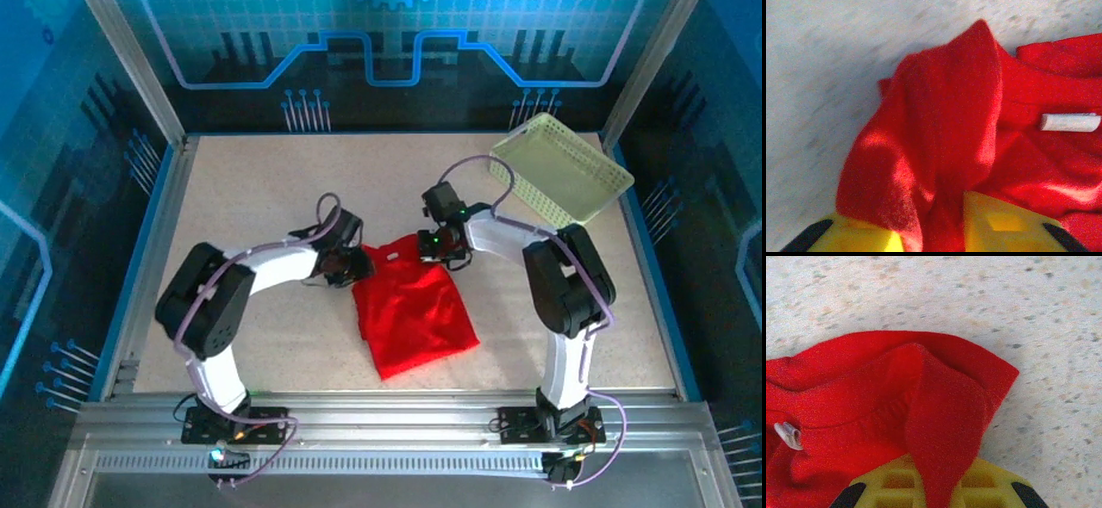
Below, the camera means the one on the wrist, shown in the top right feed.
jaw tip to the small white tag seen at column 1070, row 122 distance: 0.080 metres
